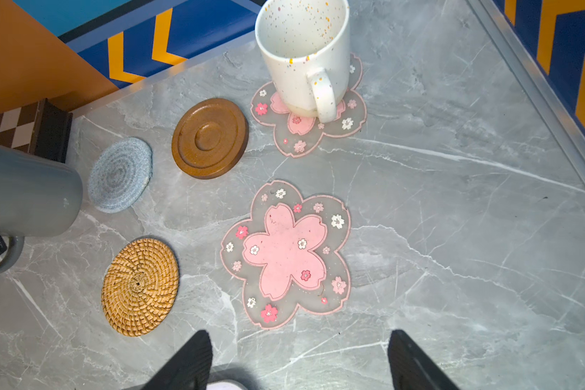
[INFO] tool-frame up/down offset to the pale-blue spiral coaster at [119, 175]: 2.6 centimetres down
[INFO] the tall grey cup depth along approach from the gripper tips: 13.5 centimetres
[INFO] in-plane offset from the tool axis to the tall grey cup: 25.8 centimetres left, 0.4 centimetres up
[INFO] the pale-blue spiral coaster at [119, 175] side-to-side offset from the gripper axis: 26.1 centimetres left
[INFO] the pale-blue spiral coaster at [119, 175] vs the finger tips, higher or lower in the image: higher
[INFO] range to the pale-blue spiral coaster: 34.2 centimetres
